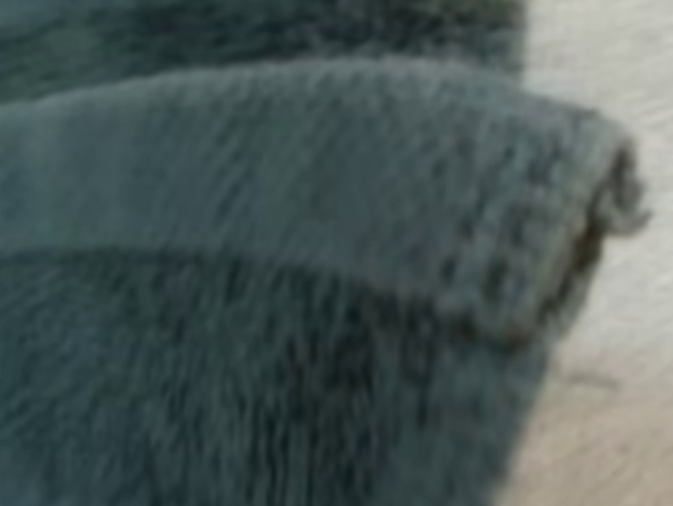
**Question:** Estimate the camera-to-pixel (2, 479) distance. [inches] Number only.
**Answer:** 6.7

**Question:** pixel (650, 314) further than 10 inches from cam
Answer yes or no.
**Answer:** No

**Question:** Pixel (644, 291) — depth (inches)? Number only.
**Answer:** 7.8

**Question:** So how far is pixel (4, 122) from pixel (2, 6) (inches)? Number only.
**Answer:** 0.7

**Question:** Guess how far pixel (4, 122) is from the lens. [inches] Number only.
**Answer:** 7.0

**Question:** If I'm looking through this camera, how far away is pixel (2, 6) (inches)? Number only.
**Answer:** 7.1

